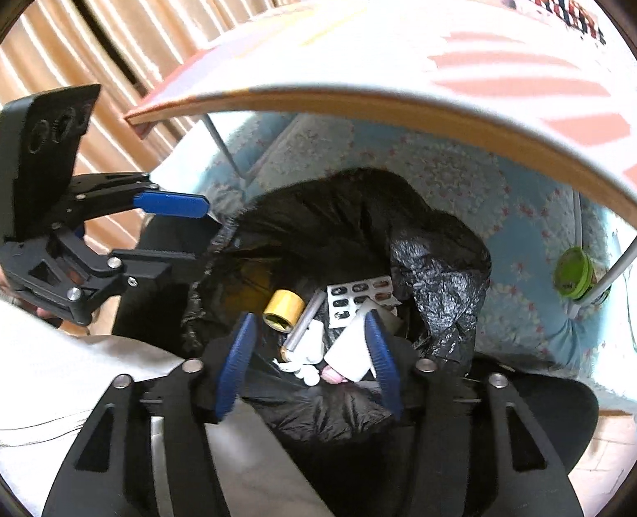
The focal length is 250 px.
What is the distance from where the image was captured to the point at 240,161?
545 mm

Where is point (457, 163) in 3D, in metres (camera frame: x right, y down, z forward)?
(0.232, -0.159, 0.357)

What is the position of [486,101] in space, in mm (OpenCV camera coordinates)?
(78, -73, 81)

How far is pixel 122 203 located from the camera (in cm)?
14.5

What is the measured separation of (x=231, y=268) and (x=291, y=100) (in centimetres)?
19.1

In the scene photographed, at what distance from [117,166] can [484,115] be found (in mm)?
1470

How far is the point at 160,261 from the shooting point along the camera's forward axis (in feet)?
0.375

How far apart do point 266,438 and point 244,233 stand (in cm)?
19.4

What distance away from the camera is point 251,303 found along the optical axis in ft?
1.019

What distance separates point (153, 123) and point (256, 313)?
375mm

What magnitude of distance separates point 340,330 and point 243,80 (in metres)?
0.307

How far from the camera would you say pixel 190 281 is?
128 millimetres

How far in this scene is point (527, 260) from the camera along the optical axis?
0.272 metres

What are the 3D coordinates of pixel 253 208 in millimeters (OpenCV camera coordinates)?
(-64, -50, 241)

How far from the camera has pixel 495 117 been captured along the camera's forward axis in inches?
2.92

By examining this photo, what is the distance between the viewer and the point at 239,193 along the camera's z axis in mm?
506

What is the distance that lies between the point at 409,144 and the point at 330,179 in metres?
0.268

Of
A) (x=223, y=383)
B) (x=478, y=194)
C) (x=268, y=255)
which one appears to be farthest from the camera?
(x=478, y=194)

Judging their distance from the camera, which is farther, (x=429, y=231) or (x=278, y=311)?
(x=278, y=311)

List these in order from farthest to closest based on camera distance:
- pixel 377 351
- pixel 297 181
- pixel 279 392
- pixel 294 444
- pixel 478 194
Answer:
1. pixel 297 181
2. pixel 478 194
3. pixel 279 392
4. pixel 294 444
5. pixel 377 351

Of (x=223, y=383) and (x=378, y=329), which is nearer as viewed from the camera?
(x=223, y=383)

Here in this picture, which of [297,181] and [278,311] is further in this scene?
[297,181]

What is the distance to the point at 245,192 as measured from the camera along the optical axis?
0.500m
